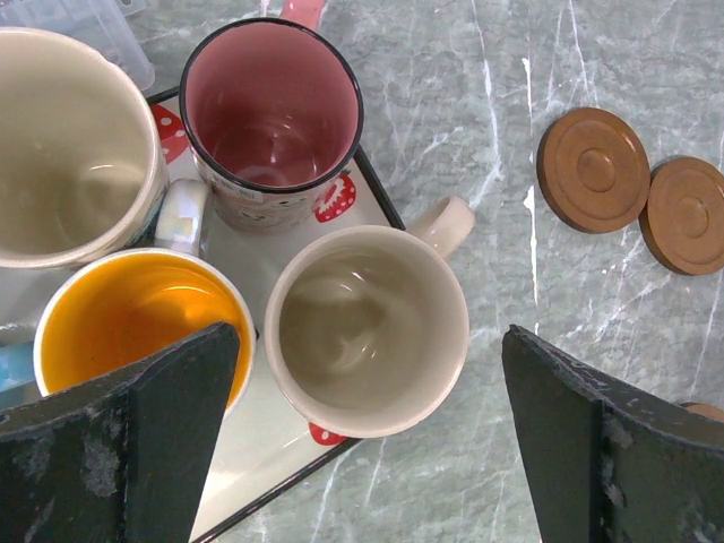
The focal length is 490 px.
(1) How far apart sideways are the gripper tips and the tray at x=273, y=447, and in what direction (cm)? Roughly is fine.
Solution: 7 cm left
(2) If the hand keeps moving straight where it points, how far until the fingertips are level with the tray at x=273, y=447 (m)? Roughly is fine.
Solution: 0.04 m
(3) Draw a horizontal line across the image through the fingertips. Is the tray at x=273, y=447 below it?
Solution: yes
